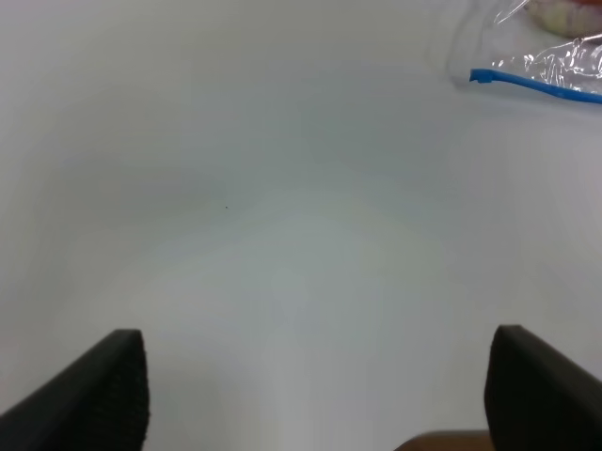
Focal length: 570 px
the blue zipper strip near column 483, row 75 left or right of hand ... right
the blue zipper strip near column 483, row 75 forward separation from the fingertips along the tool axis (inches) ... 14.9
